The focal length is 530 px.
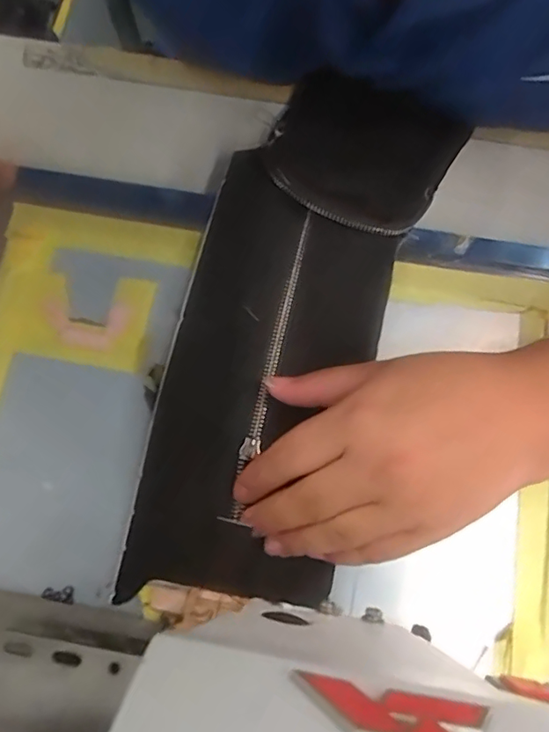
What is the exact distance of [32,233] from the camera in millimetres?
338

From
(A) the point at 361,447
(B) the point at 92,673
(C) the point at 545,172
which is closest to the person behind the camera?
(A) the point at 361,447

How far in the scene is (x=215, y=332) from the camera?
318 millimetres

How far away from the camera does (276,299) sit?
327mm

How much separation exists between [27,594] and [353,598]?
17.9 centimetres

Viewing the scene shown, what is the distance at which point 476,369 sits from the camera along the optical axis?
0.267m

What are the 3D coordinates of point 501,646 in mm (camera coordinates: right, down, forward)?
(120, 149, 283)

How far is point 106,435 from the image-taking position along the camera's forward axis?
0.311 metres

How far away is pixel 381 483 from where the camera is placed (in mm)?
243

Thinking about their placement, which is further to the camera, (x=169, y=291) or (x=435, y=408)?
(x=169, y=291)

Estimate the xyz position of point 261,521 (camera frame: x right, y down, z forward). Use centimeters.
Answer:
(-0.7, 8.2, 28.3)

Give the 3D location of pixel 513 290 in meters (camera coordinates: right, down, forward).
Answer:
(0.148, -0.047, 0.331)

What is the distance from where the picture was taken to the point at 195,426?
307 millimetres

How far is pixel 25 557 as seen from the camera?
0.295 metres

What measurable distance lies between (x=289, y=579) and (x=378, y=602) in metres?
0.052

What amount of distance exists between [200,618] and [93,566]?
0.216 feet

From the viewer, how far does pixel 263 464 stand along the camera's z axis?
0.272 m

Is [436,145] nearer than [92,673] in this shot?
No

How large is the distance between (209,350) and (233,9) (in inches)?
7.68

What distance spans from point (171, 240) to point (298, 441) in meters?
0.159

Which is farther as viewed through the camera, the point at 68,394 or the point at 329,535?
the point at 68,394

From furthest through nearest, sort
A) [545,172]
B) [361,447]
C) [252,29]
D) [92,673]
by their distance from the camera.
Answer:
[545,172]
[252,29]
[92,673]
[361,447]

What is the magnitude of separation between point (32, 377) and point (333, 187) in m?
0.217
